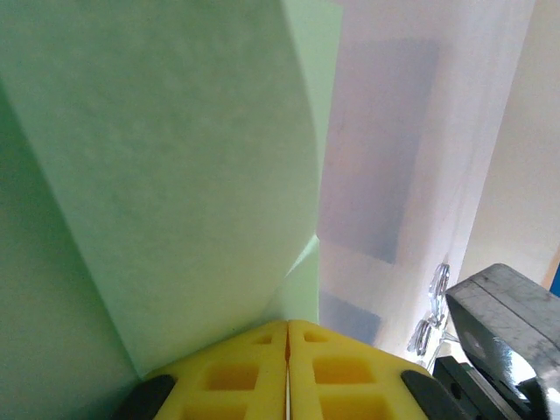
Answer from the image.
Of the spot at 332,93 and the spot at 461,153, the one in front from the camera's view is the spot at 332,93.
The range from the camera to the spot at 100,252 is 50 millimetres.
Of the two, the spot at 472,252 and the spot at 312,184, the farther is the spot at 472,252.
When the spot at 453,65 and the spot at 148,369 are compared by camera distance, the farther is the spot at 453,65.
